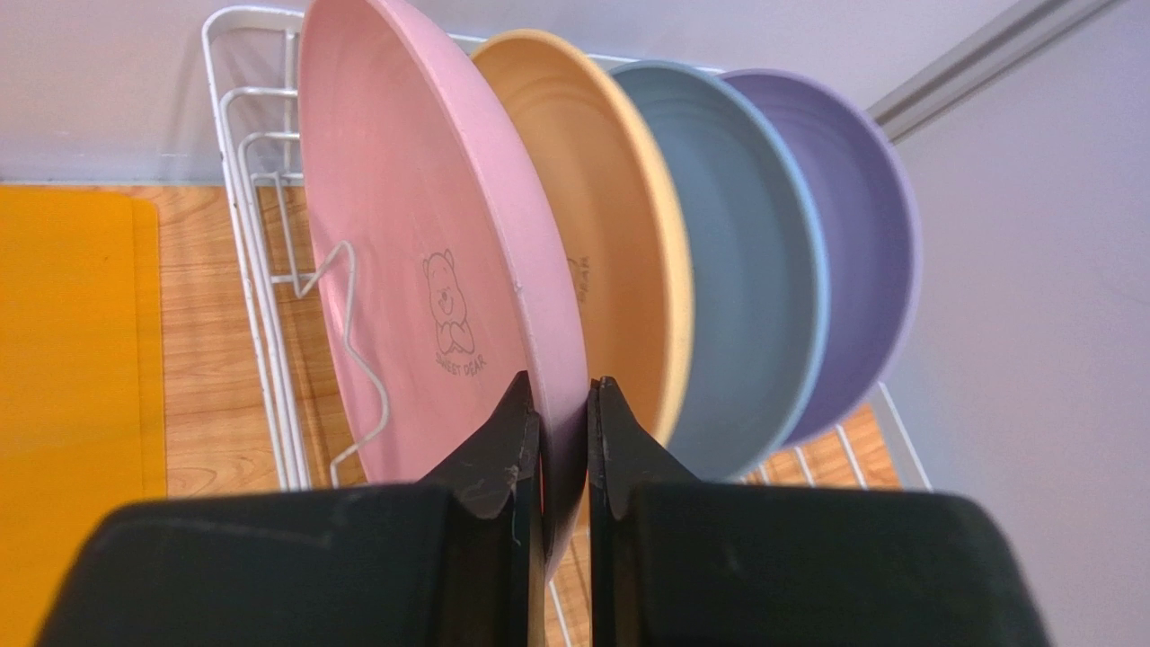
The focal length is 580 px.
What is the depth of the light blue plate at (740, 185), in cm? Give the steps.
Actual size ≈ 15.1 cm
Edge pixels: (705, 74), (763, 459)
Apparent size = √((763 − 705)² + (459 − 74)²) = 389 px
Depth = focal length × actual size / apparent size = 580 × 15.1 / 389 = 22.5 cm
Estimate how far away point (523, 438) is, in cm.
10.1
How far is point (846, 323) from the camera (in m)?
0.262
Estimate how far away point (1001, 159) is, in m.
0.422
